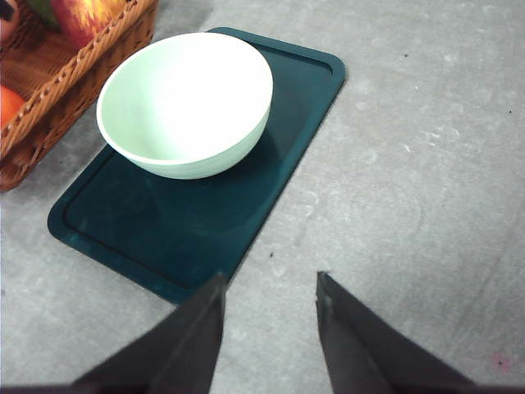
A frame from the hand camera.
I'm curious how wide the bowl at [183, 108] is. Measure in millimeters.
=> 131 mm.
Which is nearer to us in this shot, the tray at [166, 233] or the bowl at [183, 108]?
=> The tray.
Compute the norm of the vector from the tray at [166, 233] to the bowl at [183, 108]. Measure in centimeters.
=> 12 cm.
